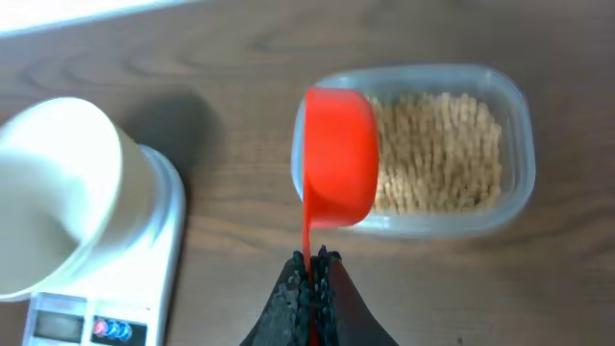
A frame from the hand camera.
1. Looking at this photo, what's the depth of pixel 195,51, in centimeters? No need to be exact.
I'd estimate 41 cm.
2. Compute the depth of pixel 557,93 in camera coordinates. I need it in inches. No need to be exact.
That's 11 in.
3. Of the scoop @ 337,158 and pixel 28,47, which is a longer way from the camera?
My answer is pixel 28,47.
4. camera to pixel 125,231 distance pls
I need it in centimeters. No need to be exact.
26 cm from the camera.
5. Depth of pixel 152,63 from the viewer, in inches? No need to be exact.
16 in or so.
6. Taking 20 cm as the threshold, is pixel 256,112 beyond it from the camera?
Yes.
